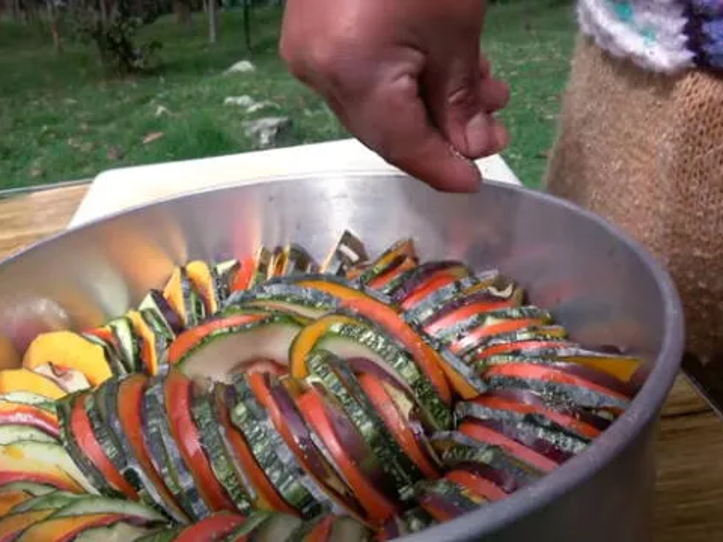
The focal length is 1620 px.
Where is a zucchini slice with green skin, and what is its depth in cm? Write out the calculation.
Location: (375, 351)
Opposite edges: (306, 327), (449, 408)
Size in the image = sqrt((449 - 306)^2 + (408 - 327)^2) = 164 px
True size ≈ 6.1 cm
Depth = focal length * true size / size in the image = 1620 * 6.1 / 164 = 60.3 cm
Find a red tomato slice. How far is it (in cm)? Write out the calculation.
Location: (192, 441)
Opposite edges: (167, 374), (217, 509)
Size in the image = sqrt((217 - 167)^2 + (509 - 374)^2) = 144 px
True size ≈ 5.0 cm
Depth = focal length * true size / size in the image = 1620 * 5.0 / 144 = 56.2 cm
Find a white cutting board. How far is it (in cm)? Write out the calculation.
Location: (237, 170)
Opposite edges: (83, 197), (499, 157)
Size in the image = sqrt((499 - 83)^2 + (197 - 157)^2) = 418 px
True size ≈ 24.5 cm
Depth = focal length * true size / size in the image = 1620 * 24.5 / 418 = 95.0 cm
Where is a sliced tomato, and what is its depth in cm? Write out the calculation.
Location: (550, 377)
Opposite edges: (491, 366), (630, 398)
Size in the image = sqrt((630 - 491)^2 + (398 - 366)^2) = 143 px
True size ≈ 5.1 cm
Depth = focal length * true size / size in the image = 1620 * 5.1 / 143 = 57.8 cm
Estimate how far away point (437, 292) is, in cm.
65.5
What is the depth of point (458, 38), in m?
0.561
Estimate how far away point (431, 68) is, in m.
0.567
